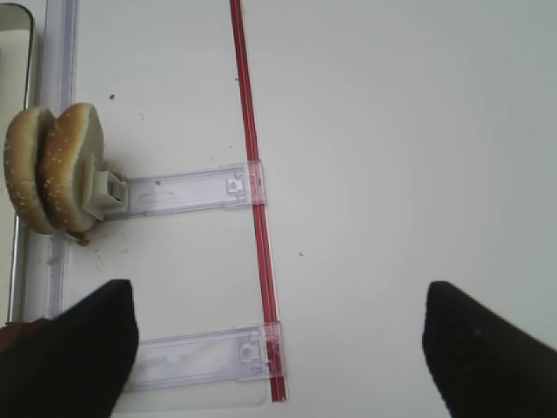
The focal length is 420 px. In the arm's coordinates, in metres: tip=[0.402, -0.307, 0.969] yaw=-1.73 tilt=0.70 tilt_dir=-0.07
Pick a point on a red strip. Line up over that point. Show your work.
Red strip: at (259, 215)
Going straight down, the gripper lands at: (298, 327)
Offset right in the image ≈ -0.032 m
Offset up in the image ≈ 0.089 m
Image right, in the arm's axes = (cos(yaw), sin(yaw)) = (cos(-1.73), sin(-1.73)) = (-0.159, -0.987)
Image up, in the arm's axes = (-sin(yaw), cos(yaw)) = (0.987, -0.159)
Move = offset right × image right + offset up × image up = -0.032 × (-0.159, -0.987) + 0.089 × (0.987, -0.159) = (0.093, 0.017) m
Goal = tip + move = (0.402, -0.307) + (0.093, 0.017) = (0.495, -0.290) m
Length of the move = √(0.093² + 0.017²) = 0.095 m
Lined up before moving (within 0.02 m)? 0.095 ≥ 0.02, so no
